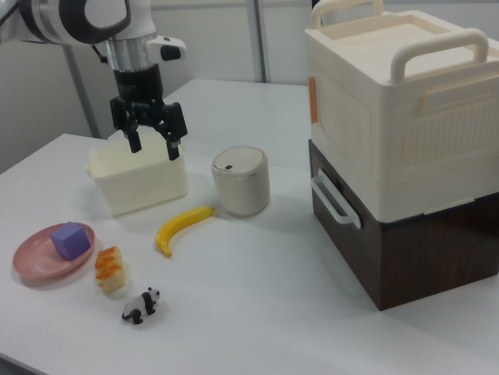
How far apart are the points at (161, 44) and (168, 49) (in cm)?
1.3
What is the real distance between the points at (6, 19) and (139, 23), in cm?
18.7
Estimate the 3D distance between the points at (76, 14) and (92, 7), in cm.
2.4
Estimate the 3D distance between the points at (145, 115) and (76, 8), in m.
0.217
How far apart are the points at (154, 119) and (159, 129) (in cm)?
2.0
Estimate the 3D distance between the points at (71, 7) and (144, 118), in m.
0.227
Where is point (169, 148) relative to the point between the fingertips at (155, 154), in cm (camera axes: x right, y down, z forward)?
3.3, -0.7, -4.4
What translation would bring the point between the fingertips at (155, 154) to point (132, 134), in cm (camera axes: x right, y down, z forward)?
-4.3, -3.6, 0.1
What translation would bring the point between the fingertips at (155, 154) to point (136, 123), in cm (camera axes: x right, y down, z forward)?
-2.9, -5.4, -2.9
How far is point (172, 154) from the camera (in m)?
0.838
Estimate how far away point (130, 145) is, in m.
0.880
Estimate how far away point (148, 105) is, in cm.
80.6
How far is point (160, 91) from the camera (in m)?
0.802
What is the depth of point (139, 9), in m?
0.723
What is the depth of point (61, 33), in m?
0.656
